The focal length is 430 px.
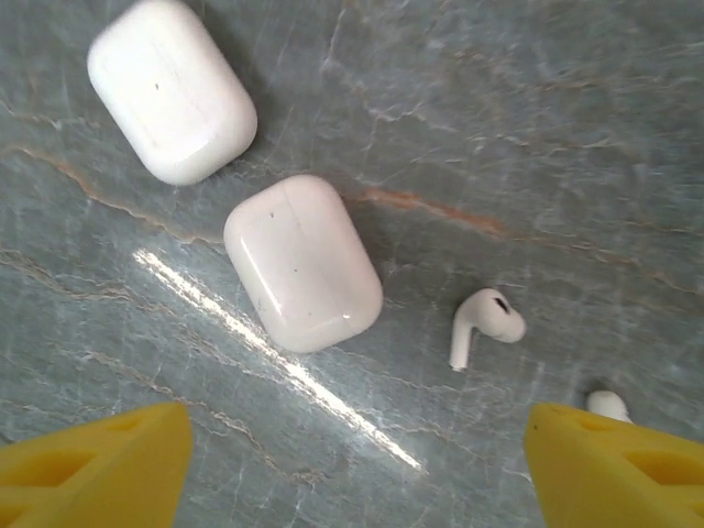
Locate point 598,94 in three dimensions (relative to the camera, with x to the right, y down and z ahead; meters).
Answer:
(0.086, -0.059, 0.150)

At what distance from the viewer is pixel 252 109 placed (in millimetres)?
149

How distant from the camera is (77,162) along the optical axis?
0.548 ft

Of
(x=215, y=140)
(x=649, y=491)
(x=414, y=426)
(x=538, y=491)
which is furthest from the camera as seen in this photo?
(x=414, y=426)

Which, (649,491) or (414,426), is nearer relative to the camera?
(649,491)

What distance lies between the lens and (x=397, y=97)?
0.156 m

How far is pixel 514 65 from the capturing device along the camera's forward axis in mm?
152

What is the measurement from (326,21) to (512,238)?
0.341 feet

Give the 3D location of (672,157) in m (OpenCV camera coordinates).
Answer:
(0.112, -0.036, 0.151)

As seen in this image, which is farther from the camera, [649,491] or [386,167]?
[386,167]

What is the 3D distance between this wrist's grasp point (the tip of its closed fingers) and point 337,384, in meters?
0.076

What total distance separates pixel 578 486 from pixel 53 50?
0.215 metres

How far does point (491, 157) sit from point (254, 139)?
0.088 m

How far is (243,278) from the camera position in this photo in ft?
0.491

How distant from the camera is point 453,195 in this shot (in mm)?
158

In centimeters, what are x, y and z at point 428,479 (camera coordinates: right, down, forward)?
(2.8, 8.6, 16.9)

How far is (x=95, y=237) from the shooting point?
17.0 cm

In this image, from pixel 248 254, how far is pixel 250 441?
3.15 inches

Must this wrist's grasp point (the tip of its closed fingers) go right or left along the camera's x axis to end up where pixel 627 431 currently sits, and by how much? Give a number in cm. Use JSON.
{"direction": "right", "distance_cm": 4.8}

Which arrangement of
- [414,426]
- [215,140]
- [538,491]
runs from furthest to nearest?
[414,426] > [215,140] > [538,491]

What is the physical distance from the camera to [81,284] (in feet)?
0.564

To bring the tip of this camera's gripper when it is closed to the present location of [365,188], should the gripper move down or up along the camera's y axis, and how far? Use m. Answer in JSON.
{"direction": "up", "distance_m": 0.062}

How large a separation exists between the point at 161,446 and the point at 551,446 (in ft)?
0.245

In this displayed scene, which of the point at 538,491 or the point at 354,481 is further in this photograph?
the point at 354,481

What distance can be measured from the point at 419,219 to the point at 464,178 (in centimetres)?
2.2

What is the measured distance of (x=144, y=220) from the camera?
167mm

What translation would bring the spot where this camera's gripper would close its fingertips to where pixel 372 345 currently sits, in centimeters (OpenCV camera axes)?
(0.6, -0.2, 7.2)
